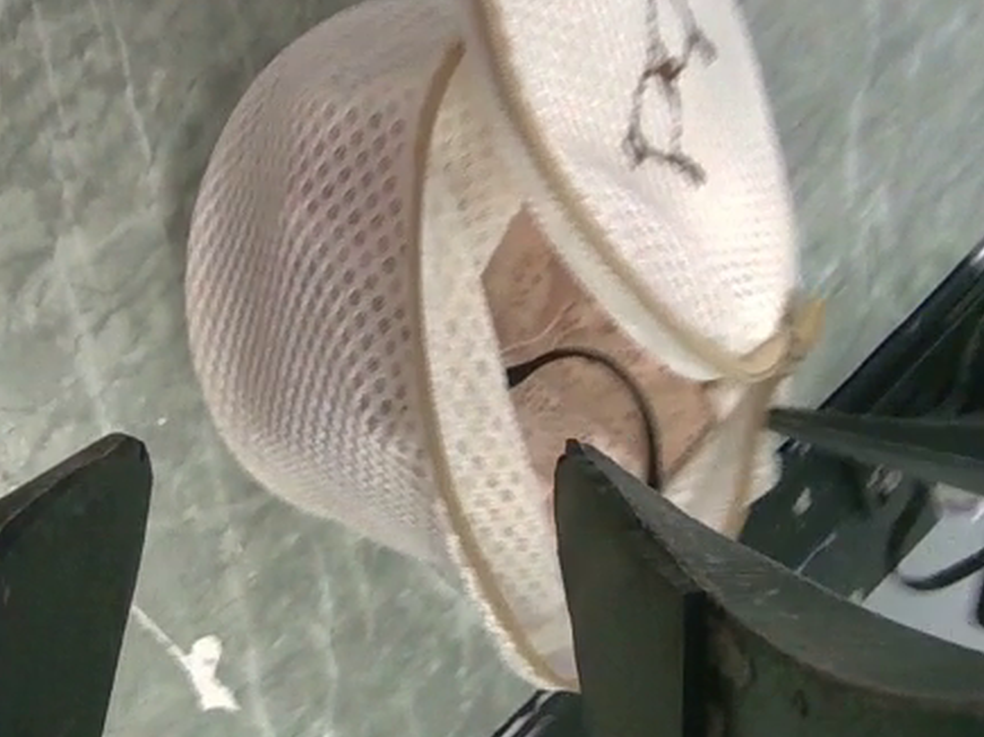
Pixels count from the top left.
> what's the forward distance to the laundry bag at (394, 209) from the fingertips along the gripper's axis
6.5 centimetres
